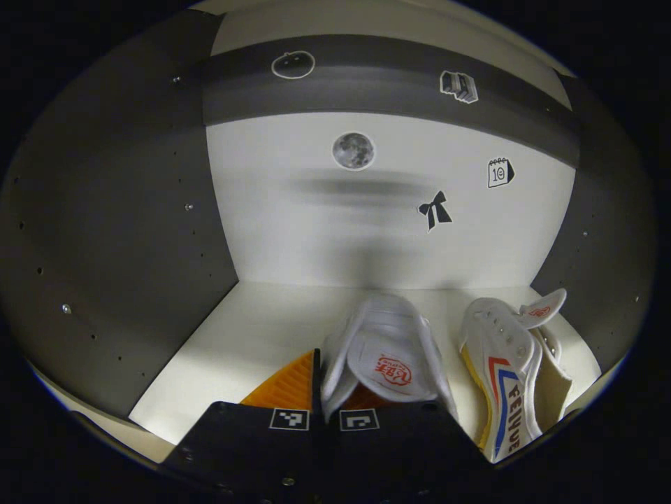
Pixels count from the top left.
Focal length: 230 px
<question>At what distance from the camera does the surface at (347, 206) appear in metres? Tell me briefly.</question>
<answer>The surface at (347, 206) appears at a camera distance of 0.217 meters.</answer>
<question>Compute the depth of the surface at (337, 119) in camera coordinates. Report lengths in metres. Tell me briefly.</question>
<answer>In this image, the depth of the surface at (337, 119) is roughly 0.163 meters.</answer>
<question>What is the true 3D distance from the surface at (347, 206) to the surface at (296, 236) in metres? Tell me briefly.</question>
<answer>Taking depth into account, the surface at (347, 206) and the surface at (296, 236) are 0.069 meters apart.</answer>
